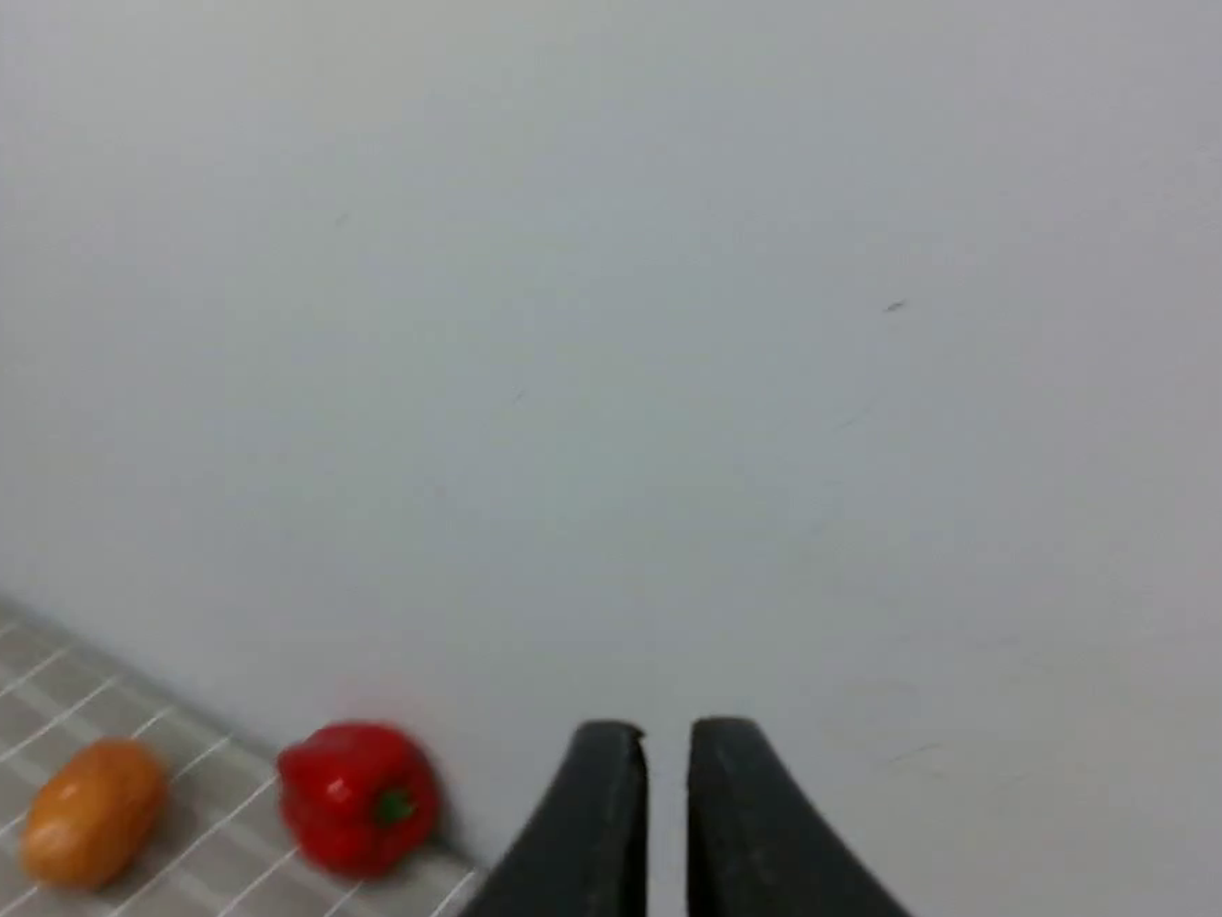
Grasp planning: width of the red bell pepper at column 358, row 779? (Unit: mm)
85 mm
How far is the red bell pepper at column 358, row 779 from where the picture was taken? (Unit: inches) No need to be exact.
27 in
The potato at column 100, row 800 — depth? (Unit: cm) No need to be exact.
69 cm
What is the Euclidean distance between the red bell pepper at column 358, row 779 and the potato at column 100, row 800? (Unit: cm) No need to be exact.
14 cm
